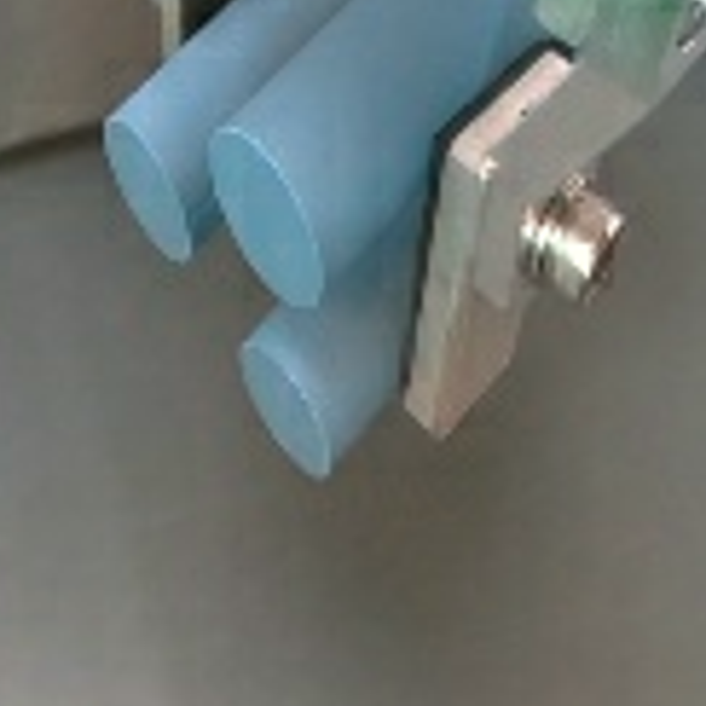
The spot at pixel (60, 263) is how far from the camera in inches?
9.7

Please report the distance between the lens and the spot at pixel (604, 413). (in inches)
9.4

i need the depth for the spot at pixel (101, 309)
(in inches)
9.5

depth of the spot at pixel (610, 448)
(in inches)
9.2

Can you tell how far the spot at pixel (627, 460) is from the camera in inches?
9.2

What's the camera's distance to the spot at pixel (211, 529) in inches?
8.5

